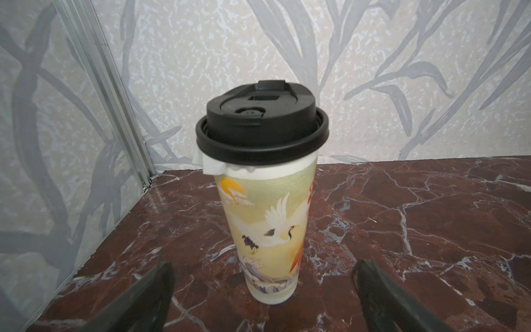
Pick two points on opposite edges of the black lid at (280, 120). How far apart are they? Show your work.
Physical span ≈ 8.4 cm
Edge pixels: (196, 129), (327, 116)
Span in the image = √((327 - 196)² + (129 - 116)²) = 132 px
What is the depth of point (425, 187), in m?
0.325
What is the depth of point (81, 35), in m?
0.304
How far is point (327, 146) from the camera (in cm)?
42.2
